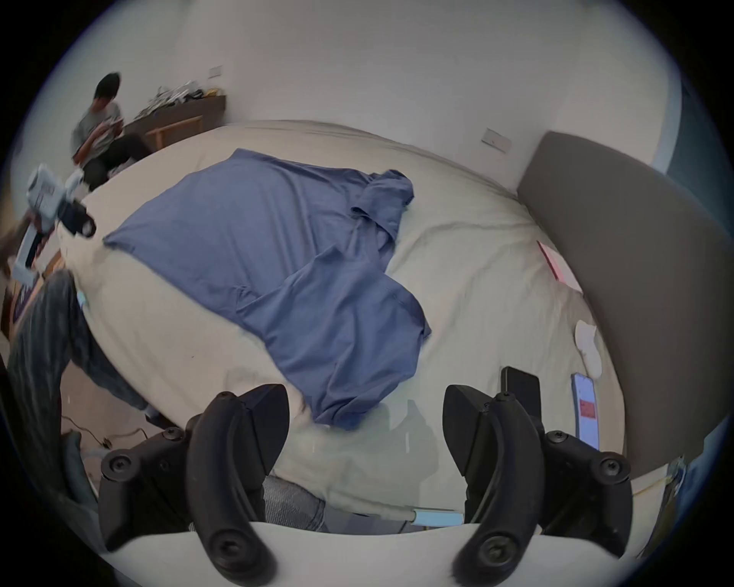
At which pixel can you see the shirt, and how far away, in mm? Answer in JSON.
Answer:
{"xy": [277, 255], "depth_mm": 292}

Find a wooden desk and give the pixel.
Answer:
(179, 118)

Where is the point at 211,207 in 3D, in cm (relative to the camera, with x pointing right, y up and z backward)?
(-31.1, 17.3, -34.0)

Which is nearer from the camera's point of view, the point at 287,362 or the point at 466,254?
the point at 287,362

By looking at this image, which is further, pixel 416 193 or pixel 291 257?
pixel 416 193

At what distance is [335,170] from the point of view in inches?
18.59

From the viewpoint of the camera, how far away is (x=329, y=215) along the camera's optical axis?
0.370 metres

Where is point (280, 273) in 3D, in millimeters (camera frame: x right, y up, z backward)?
(-115, 27, -273)

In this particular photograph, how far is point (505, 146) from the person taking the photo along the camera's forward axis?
923mm

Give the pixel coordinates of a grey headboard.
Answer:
(634, 277)

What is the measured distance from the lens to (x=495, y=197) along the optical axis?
31.62 inches

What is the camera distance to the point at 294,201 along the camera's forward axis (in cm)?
38.7

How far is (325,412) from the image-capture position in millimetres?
177

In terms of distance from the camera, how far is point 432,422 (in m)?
0.194

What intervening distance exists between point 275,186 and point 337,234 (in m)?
0.229

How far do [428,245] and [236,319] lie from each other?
337 mm

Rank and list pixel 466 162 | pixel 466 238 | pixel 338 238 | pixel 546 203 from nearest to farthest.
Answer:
1. pixel 338 238
2. pixel 466 238
3. pixel 546 203
4. pixel 466 162

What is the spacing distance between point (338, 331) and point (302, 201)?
28.3cm

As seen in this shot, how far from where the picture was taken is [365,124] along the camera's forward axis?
1.081m

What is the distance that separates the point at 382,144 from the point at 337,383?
1.135 m
